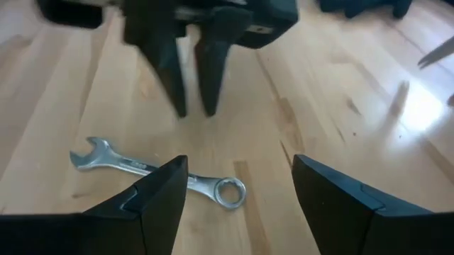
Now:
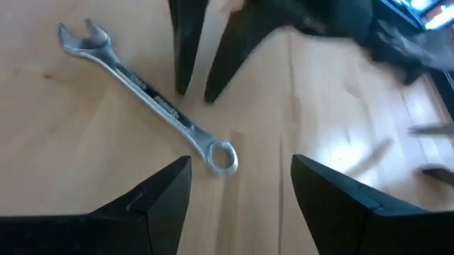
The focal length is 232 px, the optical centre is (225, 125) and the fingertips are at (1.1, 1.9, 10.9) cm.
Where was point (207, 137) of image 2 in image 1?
[211, 180]
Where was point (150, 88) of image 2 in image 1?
[149, 164]
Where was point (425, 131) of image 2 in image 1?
[434, 55]
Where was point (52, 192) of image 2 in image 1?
out of view
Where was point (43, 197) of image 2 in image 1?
out of view
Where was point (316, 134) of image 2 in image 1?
[318, 122]
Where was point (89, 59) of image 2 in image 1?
[99, 167]
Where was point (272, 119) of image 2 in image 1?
[266, 132]
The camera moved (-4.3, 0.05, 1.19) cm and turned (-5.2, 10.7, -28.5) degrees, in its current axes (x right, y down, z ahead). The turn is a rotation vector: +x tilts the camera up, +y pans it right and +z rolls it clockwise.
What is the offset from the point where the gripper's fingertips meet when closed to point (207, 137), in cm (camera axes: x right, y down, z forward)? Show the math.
Same point in image 1: (211, 180)
Lens distortion: small
Corrected for the turn = (211, 180) rotated by (5.2, -10.7, 28.5) degrees = (148, 136)
Disparity in x = 148 - 207 = -59 px
Pixels from centre = 148 - 225 = -77 px
Depth = (focal length × move right - pixels from centre × move ahead) / disparity = (232 × (-4.3) - (-77) × 1.19) / (-59) = (-997.6 - (-91.63)) / (-59) = -905.97 / (-59) = 15.4 cm
Right of the camera = (x - centre x) × depth / focal length = (207 - 225) × 15.4 / 232 = -1.2 cm
Down from the camera = (y - centre y) × depth / focal length = (137 - 125) × 15.4 / 232 = 0.8 cm
From the fingertips = (right, down, depth) - fingertips = (-1.2, 0.8, 15.4) - (1.1, 1.9, 10.9) = (-2.3, -1.1, 4.5) cm
Between the fingers? no
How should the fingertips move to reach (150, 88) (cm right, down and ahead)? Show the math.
Same point in image 1: (149, 164)
Lens distortion: small
Corrected for the turn = (149, 164) rotated by (5.2, -10.7, 28.5) degrees = (94, 90)
Disparity in x = 94 - 150 = -56 px
Pixels from centre = 94 - 225 = -131 px
Depth = (focal length × move right - pixels from centre × move ahead) / disparity = (232 × (-4.3) - (-131) × 1.19) / (-56) = (-997.6 - (-155.89)) / (-56) = -841.71 / (-56) = 15.0 cm
Right of the camera = (x - centre x) × depth / focal length = (150 - 225) × 15.0 / 232 = -4.8 cm
Down from the camera = (y - centre y) × depth / focal length = (88 - 125) × 15.0 / 232 = -2.4 cm
From the fingertips = (right, down, depth) - fingertips = (-4.8, -2.4, 15.0) - (1.1, 1.9, 10.9) = (-5.9, -4.3, 4.1) cm
Between the fingers? no
